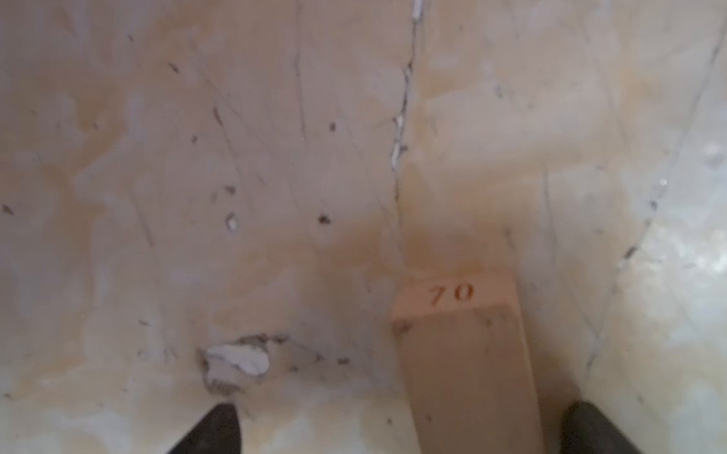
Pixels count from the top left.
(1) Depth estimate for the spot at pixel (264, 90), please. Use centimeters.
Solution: 9.3 cm
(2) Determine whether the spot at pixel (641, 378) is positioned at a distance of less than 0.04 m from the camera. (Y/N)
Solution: N
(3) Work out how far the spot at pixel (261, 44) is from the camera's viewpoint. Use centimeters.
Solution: 9.1 cm
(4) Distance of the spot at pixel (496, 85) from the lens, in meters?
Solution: 0.081 m
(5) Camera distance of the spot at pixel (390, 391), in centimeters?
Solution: 10.7 cm
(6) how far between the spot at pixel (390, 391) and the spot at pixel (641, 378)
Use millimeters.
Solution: 55 mm
